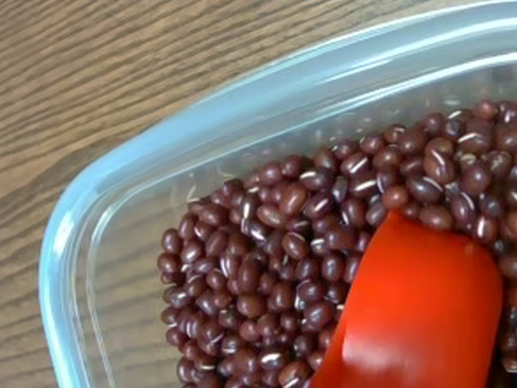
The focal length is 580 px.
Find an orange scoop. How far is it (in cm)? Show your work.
Pixel: (406, 360)
Endpoints: (338, 326), (484, 385)
Size in the image = √((484 − 338)² + (385 − 326)²) = 157 px
Physical size ≈ 3.5 cm
Distance from the camera = focal length × physical size ÷ size in the image = 580 × 3.5 ÷ 157 = 12.9 cm
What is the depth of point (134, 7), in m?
0.214
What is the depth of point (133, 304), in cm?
23.4
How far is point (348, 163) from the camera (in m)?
0.143
